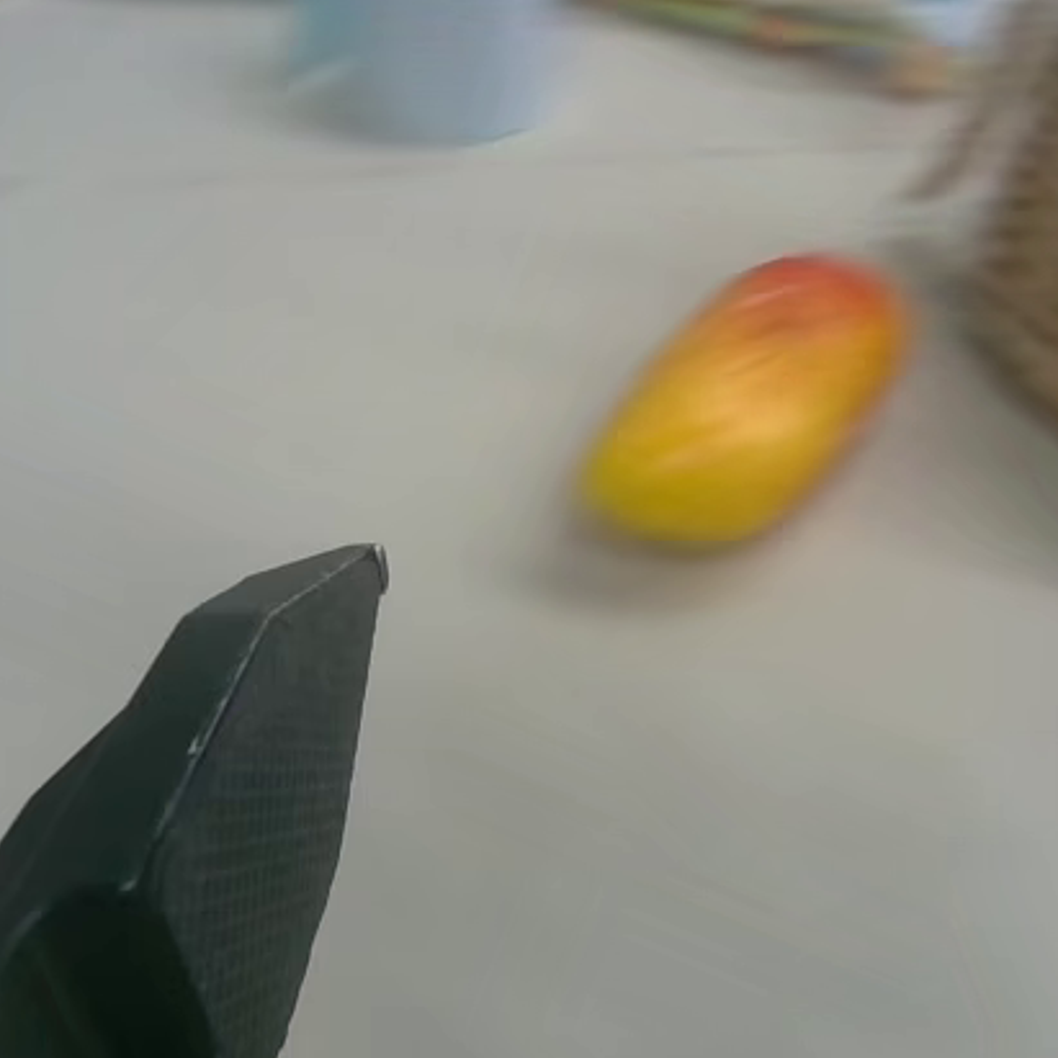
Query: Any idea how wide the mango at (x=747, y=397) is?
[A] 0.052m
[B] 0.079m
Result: A
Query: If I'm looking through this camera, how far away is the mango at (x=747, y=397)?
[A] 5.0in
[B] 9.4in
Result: B
